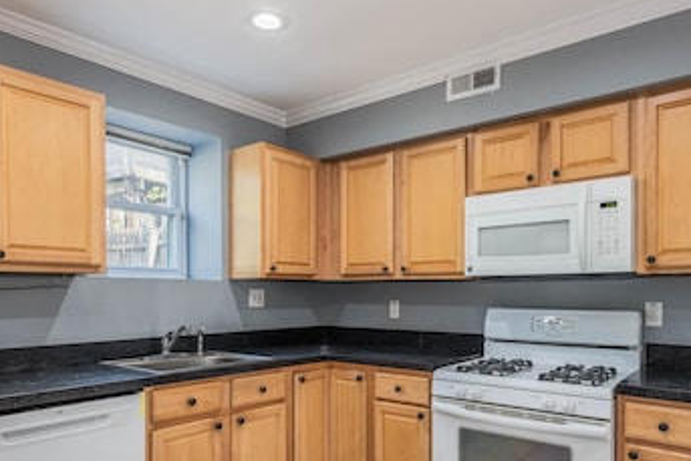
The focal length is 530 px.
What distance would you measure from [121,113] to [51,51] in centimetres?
41

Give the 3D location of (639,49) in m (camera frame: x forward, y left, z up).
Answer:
(2.33, -1.28, 0.76)

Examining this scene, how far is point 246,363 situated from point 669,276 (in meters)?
2.09

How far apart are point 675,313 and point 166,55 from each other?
284cm

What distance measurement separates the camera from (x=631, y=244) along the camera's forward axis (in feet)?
7.36

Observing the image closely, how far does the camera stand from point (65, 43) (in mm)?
2675

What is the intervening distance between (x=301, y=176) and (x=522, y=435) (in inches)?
82.4

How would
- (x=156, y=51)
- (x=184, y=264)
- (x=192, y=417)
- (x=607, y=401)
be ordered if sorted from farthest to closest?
(x=184, y=264)
(x=156, y=51)
(x=192, y=417)
(x=607, y=401)

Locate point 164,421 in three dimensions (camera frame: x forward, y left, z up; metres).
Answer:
(2.22, 0.78, -0.84)

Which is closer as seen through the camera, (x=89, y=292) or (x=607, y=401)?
(x=607, y=401)

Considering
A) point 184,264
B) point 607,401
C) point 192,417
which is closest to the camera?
point 607,401

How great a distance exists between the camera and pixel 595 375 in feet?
7.27

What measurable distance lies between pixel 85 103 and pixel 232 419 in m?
1.57

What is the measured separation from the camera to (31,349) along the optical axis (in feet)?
7.94

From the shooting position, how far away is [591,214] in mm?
2351

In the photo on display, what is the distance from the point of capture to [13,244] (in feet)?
7.08

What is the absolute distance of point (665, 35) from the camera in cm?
227

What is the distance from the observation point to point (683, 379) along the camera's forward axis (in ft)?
6.72

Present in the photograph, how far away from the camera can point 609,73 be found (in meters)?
2.41

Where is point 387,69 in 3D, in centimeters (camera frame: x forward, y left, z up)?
(306, -25, 87)

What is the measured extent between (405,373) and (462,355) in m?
0.52

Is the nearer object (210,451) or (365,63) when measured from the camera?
(210,451)
